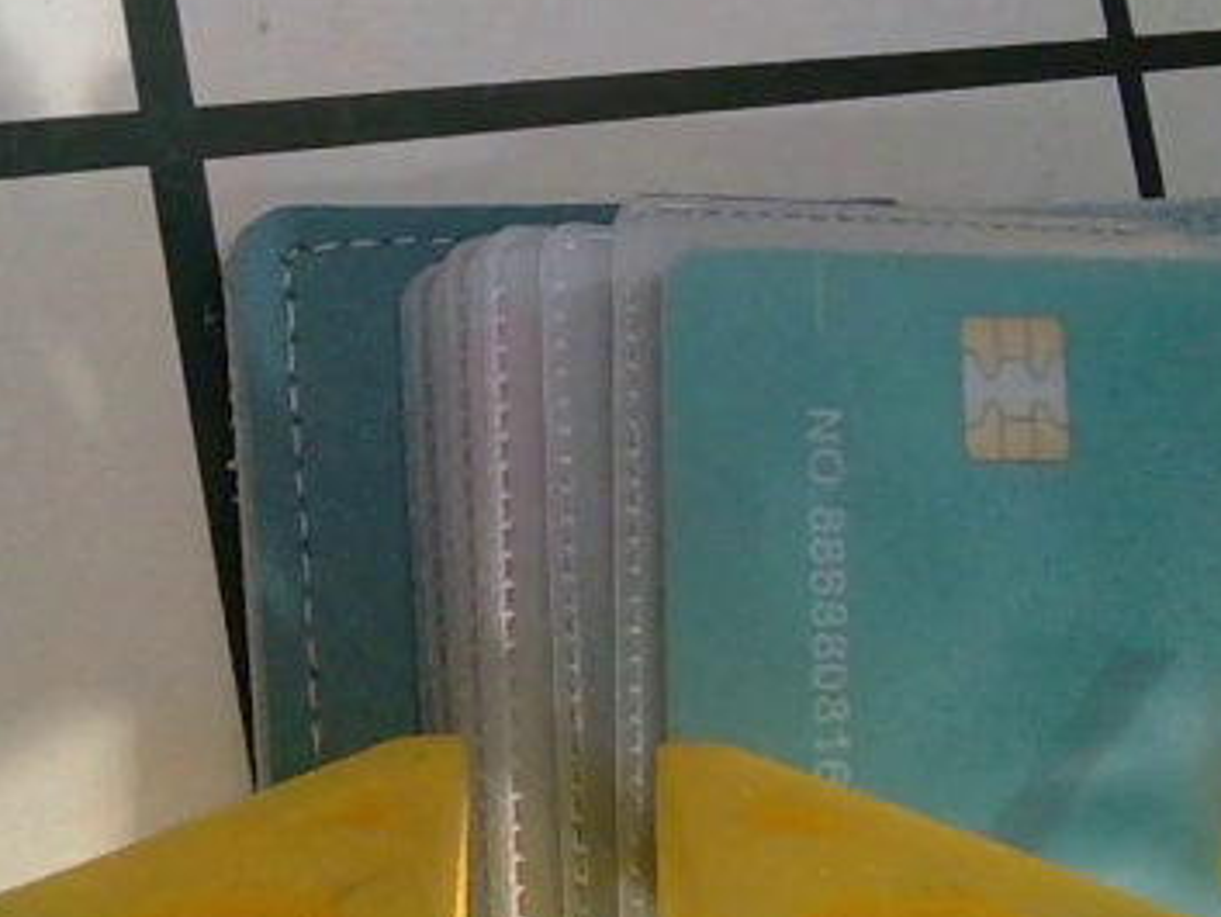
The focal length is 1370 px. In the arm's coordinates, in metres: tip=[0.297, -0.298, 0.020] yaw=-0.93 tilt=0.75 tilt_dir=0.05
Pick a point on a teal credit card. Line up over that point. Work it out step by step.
Teal credit card: pixel (959, 548)
Where the gripper would land: (553, 809)
Gap right in the picture ≈ 0.030 m
Gap up in the picture ≈ 0.018 m
Picture right, in the arm's axes = (cos(yaw), sin(yaw)) = (cos(-0.93), sin(-0.93)) = (0.598, -0.802)
Picture up, in the arm's axes = (-sin(yaw), cos(yaw)) = (0.802, 0.598)
Move = gap right × picture right + gap up × picture up = 0.030 × (0.598, -0.802) + 0.018 × (0.802, 0.598) = (0.032, -0.013) m
Target = tip + move = (0.297, -0.298) + (0.032, -0.013) = (0.329, -0.311) m
Length of the move = √(0.032² + (-0.013)²) = 0.035 m
Lined up before the move (within 0.02 m)? 0.035 ≥ 0.02, so no
